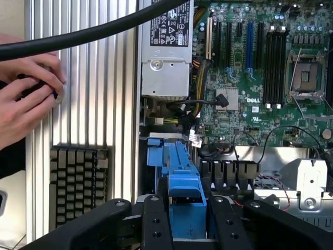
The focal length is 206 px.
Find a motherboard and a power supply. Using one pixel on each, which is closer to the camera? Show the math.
Motherboard: pixel (260, 112), depth ~ 41.8 cm
Power supply: pixel (165, 72), depth ~ 27.1 cm
Comparison: 27.1 < 41.8
Closer to the camera: power supply
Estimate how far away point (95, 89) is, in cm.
44.8
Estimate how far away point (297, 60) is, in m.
0.37
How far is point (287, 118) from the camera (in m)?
0.42
